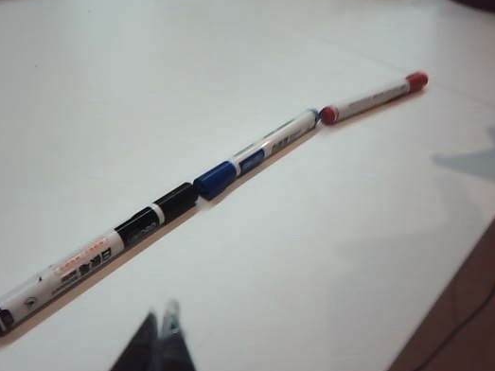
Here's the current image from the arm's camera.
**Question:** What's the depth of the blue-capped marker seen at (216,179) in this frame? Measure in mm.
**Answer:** Roughly 297 millimetres

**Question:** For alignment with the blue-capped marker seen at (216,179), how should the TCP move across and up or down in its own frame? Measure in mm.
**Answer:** 17 millimetres right, 77 millimetres down

